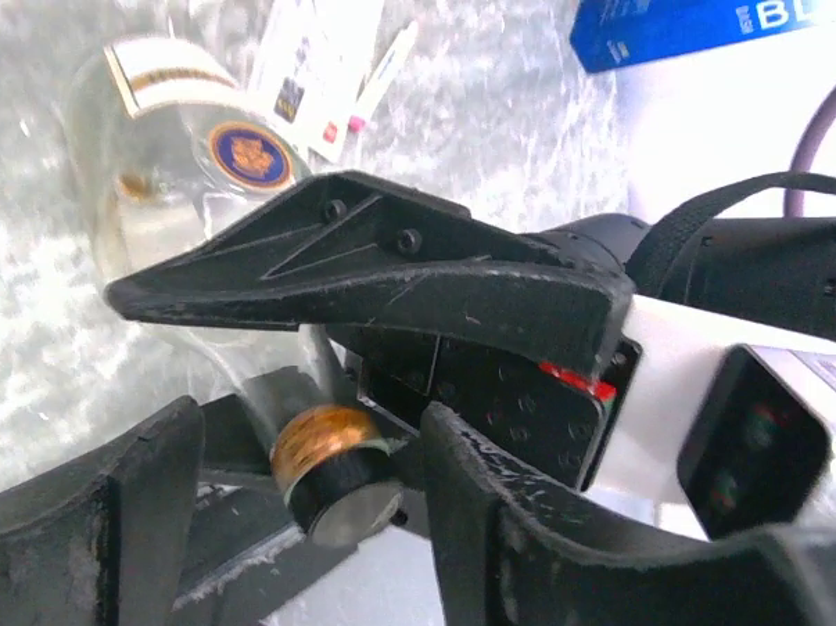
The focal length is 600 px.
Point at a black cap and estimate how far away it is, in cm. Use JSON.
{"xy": [347, 495], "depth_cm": 14.0}
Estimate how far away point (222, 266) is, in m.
0.151
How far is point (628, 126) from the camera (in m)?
0.736
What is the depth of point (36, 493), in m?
0.086
